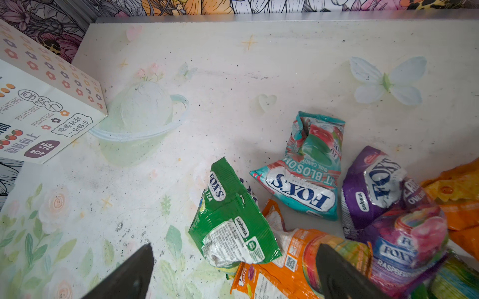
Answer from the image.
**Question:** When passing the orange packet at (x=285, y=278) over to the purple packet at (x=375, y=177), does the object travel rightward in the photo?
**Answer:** yes

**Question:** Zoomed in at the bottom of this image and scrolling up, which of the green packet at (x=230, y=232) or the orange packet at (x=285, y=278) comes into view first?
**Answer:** the orange packet

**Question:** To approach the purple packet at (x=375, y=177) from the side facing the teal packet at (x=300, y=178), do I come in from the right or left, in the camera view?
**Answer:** left

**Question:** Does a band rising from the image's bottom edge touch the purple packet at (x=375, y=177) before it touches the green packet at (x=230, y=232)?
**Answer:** no

